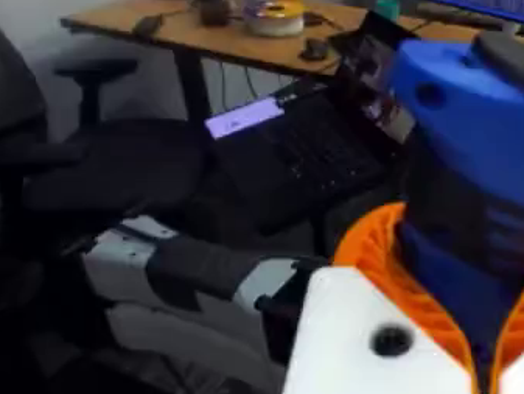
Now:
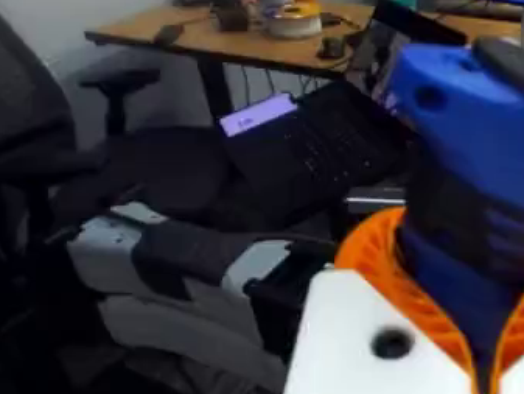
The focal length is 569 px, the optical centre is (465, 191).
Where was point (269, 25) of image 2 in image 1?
[250, 22]
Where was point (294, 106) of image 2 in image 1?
[281, 111]
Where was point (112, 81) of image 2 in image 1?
[88, 70]
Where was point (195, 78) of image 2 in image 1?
[171, 71]
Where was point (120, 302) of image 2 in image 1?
[129, 311]
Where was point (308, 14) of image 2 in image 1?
[291, 13]
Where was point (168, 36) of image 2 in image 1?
[147, 28]
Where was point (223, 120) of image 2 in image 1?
[208, 121]
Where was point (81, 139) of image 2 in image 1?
[53, 128]
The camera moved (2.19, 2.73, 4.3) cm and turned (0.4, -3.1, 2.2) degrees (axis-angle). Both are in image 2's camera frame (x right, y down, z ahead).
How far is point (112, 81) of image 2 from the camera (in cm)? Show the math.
In image 1: (88, 70)
Lens distortion: small
Corrected for the turn = (88, 70) rotated by (-0.4, 3.1, -2.2) degrees = (127, 92)
Shift in x = 127 - 112 = 15 px
Pixels from centre = 127 - 465 = -338 px
Depth = (focal length × move right - pixels from centre × move ahead) / shift = (569 × 2.19 - (-338) × 4.3) / 15 = (1246.11 - (-1453.4)) / 15 = 2699.51 / 15 = 180.0 cm
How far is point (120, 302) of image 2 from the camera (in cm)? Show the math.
In image 1: (129, 311)
Lens distortion: small
Corrected for the turn = (129, 311) rotated by (-0.4, 3.1, -2.2) degrees = (174, 323)
Shift in x = 174 - 120 = 54 px
Pixels from centre = 174 - 465 = -291 px
Depth = (focal length × move right - pixels from centre × move ahead) / shift = (569 × 2.19 - (-291) × 4.3) / 54 = (1246.11 - (-1251.3)) / 54 = 2497.41 / 54 = 46.2 cm
